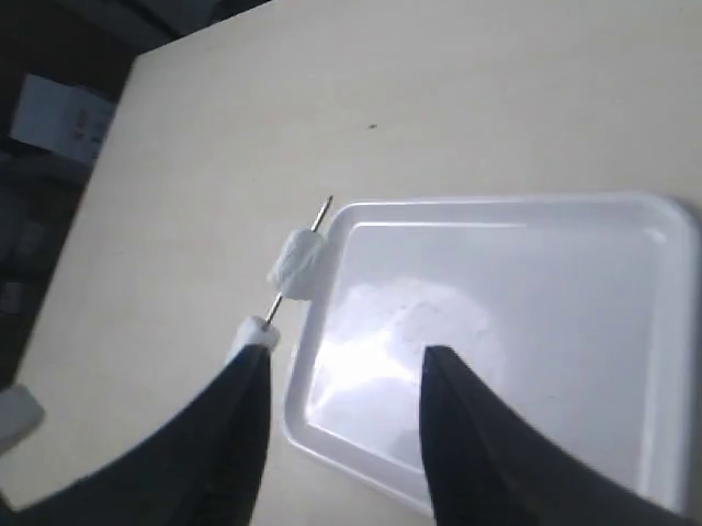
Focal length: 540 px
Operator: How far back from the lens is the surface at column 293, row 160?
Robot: Maybe 0.544 metres.
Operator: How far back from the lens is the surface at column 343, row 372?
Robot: Maybe 0.397 metres.
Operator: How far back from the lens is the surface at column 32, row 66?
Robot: Maybe 2.011 metres.
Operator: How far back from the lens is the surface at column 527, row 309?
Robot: Maybe 0.315 metres.
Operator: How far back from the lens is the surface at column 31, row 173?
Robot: Maybe 2.029 metres.
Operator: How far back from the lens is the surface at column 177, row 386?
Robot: Maybe 0.549 metres.
